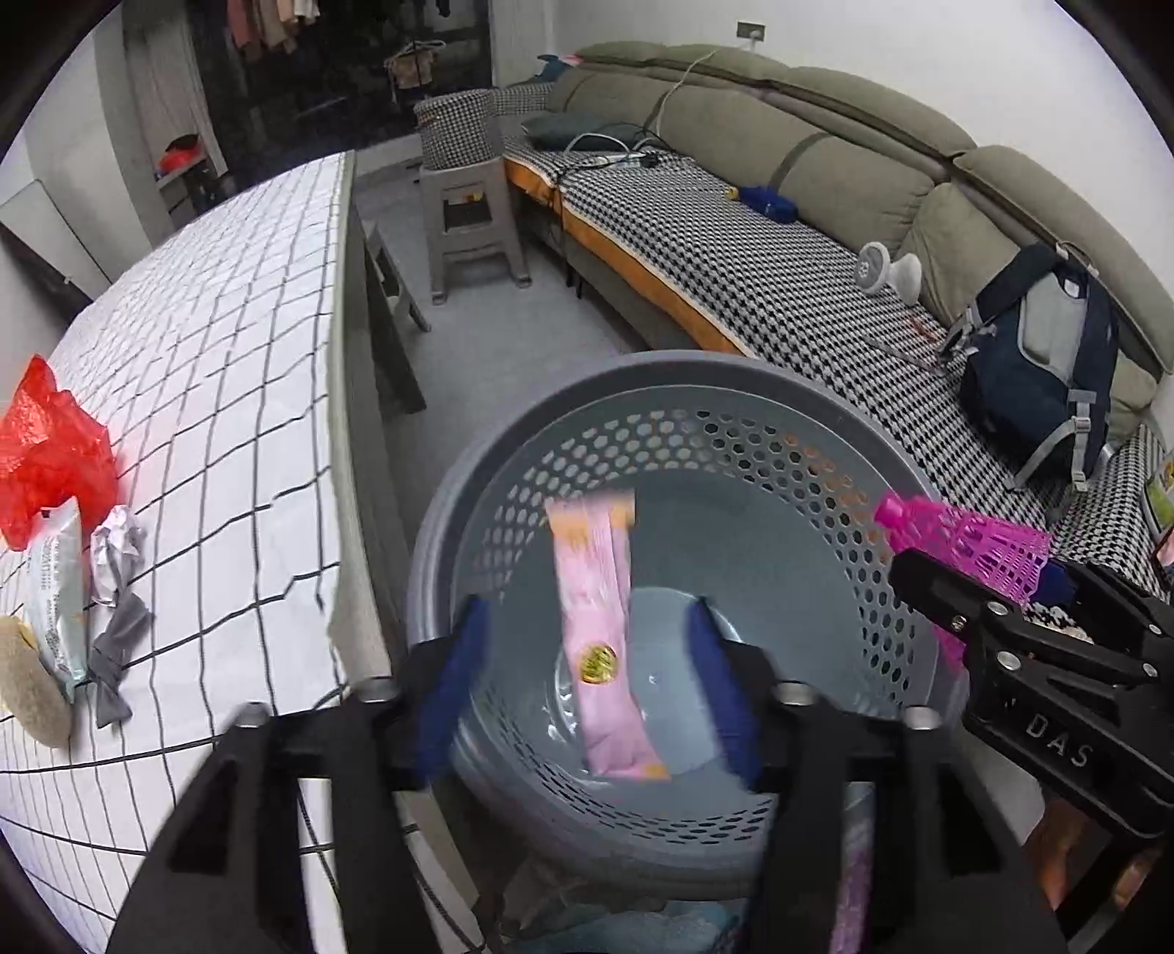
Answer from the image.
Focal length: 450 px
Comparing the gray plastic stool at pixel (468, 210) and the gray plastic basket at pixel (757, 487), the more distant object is the gray plastic stool.
